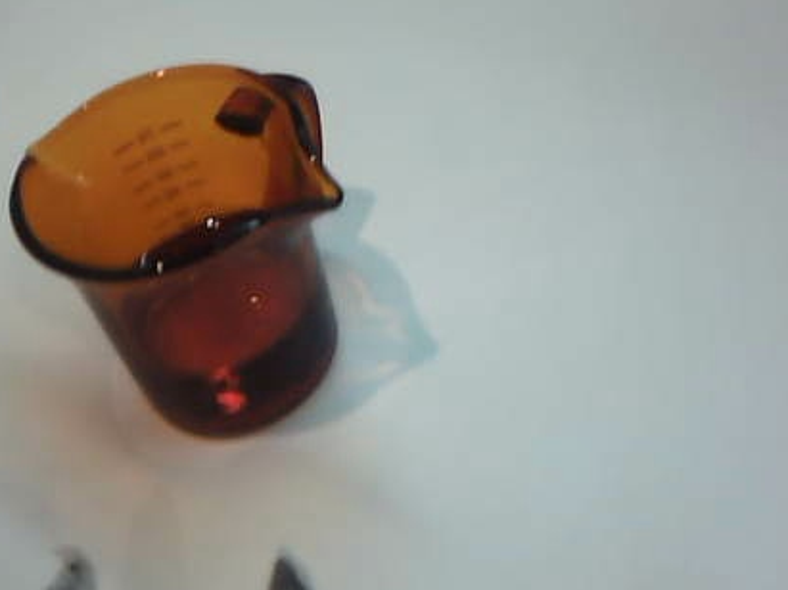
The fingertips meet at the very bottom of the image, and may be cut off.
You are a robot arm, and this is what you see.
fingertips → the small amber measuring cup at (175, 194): 5 inches.
